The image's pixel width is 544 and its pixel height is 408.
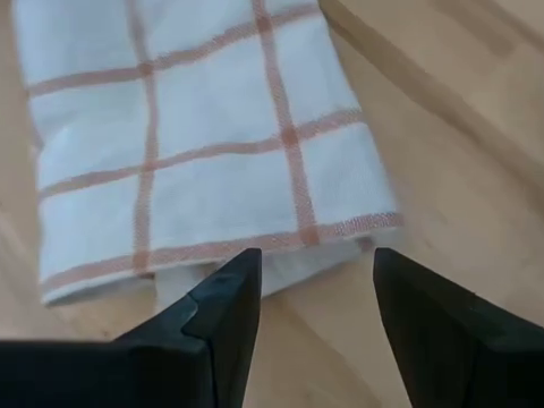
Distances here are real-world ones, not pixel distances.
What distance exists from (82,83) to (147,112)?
0.124 ft

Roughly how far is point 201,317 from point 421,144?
0.458ft

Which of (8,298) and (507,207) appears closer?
(507,207)

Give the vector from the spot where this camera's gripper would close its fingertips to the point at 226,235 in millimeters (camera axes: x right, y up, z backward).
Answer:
(-35, 6, -47)

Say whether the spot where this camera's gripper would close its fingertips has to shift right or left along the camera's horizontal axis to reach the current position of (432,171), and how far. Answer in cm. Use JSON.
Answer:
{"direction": "right", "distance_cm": 5.8}

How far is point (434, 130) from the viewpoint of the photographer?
165 mm

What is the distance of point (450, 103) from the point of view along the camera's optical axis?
0.539 feet

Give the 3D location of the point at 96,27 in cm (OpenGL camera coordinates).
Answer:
(-9.1, 9.2, -19.3)

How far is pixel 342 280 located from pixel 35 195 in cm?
18.3

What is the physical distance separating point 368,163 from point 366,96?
42mm

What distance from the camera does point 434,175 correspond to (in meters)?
0.16

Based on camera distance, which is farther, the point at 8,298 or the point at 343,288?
the point at 8,298

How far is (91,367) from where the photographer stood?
3.4 cm

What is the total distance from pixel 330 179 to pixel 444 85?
0.07m

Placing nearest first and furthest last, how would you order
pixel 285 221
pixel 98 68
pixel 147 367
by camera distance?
pixel 147 367
pixel 285 221
pixel 98 68

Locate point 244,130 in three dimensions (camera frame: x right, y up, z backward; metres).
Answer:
(-0.013, 0.034, -0.169)

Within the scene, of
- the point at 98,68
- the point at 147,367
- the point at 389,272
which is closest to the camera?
the point at 147,367

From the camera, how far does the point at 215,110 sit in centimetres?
17.6

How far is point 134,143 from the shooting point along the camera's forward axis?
0.585 feet

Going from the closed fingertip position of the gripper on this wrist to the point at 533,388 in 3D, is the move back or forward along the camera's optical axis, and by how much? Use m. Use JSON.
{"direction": "back", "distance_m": 0.060}

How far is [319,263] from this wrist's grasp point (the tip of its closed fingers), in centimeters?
5.4

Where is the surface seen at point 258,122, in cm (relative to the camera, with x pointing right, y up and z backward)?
(-0.6, 3.7, -16.9)

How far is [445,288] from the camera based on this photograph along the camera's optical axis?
0.07 meters

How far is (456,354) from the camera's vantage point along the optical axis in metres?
0.07

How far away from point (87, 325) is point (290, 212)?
0.435 ft

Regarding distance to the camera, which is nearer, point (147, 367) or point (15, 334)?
point (147, 367)

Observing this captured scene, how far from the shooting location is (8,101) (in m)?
0.23
